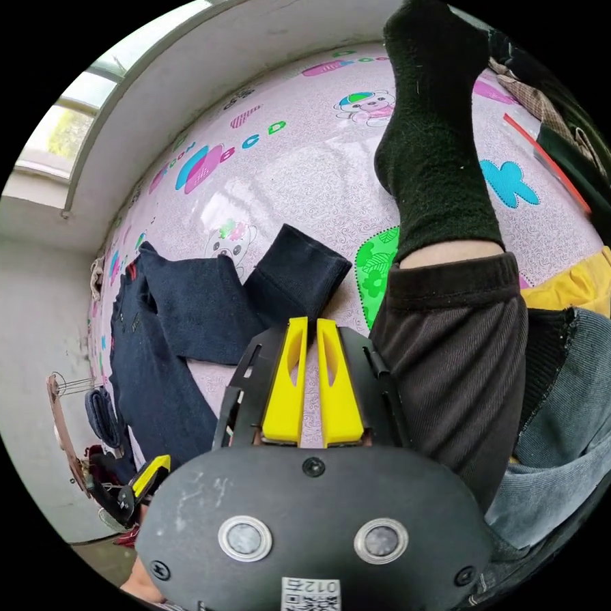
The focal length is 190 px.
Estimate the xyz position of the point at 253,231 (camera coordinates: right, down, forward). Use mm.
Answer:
(-113, -161, 396)

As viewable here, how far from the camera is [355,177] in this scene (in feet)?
1.050

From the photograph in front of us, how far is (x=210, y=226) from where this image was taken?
469 mm

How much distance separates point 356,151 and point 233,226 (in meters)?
0.328

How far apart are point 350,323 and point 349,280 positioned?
6.8 centimetres

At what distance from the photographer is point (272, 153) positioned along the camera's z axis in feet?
1.387

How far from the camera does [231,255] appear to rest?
0.415 meters

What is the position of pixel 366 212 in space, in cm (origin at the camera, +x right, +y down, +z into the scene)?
(10.5, -16.1, 30.3)

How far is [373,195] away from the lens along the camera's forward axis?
302 millimetres

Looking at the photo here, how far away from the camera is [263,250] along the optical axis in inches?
14.74

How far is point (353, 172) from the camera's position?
1.058 feet

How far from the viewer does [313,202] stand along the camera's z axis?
34.9 cm

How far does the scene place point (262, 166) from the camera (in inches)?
16.81

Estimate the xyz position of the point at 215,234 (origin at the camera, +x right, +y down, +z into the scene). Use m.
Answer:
(-0.233, -0.186, 0.453)

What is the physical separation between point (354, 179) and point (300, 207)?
0.119 meters
